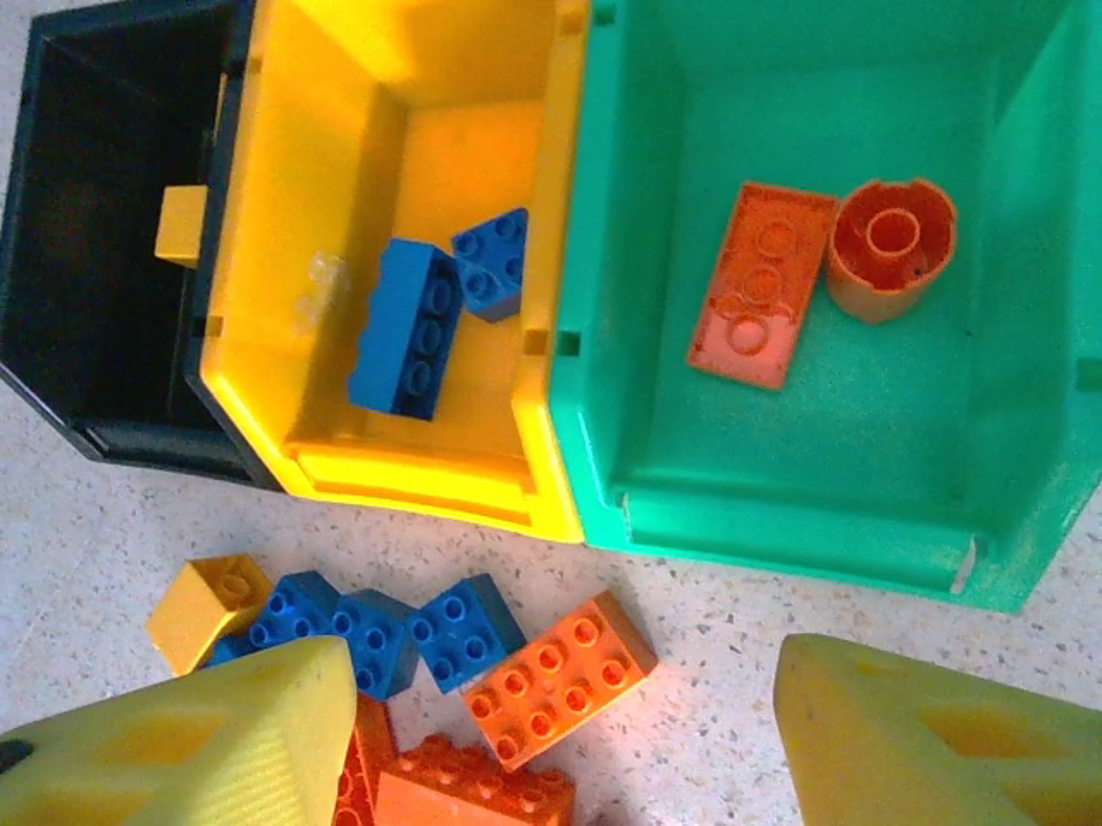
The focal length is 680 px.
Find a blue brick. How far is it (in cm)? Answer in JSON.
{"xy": [407, 336], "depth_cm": 24.3}
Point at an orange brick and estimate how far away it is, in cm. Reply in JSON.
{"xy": [569, 675], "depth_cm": 22.9}
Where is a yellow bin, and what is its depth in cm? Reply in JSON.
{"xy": [403, 119], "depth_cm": 28.5}
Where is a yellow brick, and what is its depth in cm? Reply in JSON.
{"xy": [216, 597], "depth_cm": 27.3}
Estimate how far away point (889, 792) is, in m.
0.064
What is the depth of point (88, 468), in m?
0.351
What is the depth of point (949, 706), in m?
0.070
